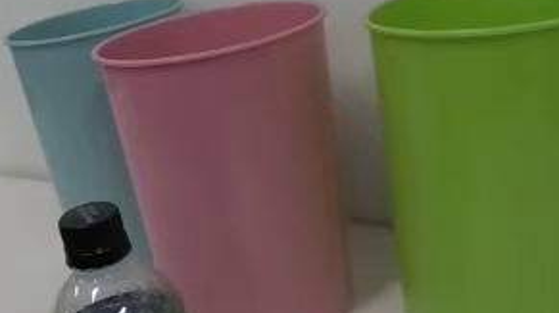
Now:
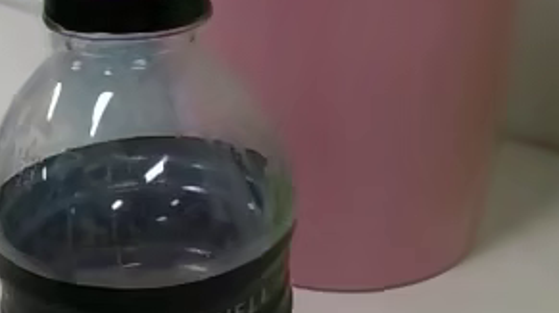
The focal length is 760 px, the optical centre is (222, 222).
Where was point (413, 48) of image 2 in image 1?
[268, 206]
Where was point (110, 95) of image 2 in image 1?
[97, 287]
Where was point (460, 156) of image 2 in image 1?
[317, 258]
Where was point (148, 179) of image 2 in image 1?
out of view
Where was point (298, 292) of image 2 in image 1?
out of view
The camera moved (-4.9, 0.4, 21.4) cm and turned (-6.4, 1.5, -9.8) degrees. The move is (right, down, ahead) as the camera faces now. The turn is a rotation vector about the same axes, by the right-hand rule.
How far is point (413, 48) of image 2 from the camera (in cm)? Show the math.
Match in image 1: (268, 206)
Lens distortion: small
Without the rotation = (268, 206) rotated by (6.4, -1.5, 9.8) degrees = (258, 127)
Parallax in x = 258 - 413 = -155 px
Pixels from centre = 258 - 222 = 36 px
Depth = (focal length * move right - pixels from centre * move ahead) / parallax = (760 * (-4.9) - 36 * 21.4) / (-155) = (-3724 - 770.4) / (-155) = -4494.4 / (-155) = 29.0 cm
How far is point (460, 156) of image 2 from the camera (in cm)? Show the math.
Match in image 1: (317, 258)
Lens distortion: small
Without the rotation = (317, 258) rotated by (6.4, -1.5, 9.8) degrees = (297, 187)
Parallax in x = 297 - 460 = -163 px
Pixels from centre = 297 - 222 = 75 px
Depth = (focal length * move right - pixels from centre * move ahead) / parallax = (760 * (-4.9) - 75 * 21.4) / (-163) = (-3724 - 1605) / (-163) = -5329 / (-163) = 32.7 cm
